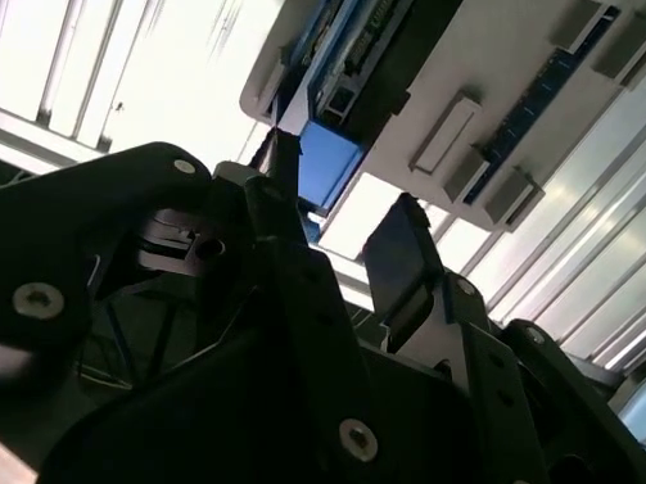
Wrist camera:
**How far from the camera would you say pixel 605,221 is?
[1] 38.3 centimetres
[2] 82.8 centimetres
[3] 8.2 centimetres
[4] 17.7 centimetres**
1

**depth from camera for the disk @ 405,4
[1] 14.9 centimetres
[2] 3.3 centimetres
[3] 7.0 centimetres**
1

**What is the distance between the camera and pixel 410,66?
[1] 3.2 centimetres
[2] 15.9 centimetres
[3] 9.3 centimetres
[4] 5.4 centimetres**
2

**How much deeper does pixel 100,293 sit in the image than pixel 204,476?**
3.2 centimetres.

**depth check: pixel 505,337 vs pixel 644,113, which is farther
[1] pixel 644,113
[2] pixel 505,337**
1

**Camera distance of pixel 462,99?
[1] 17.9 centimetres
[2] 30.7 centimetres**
2

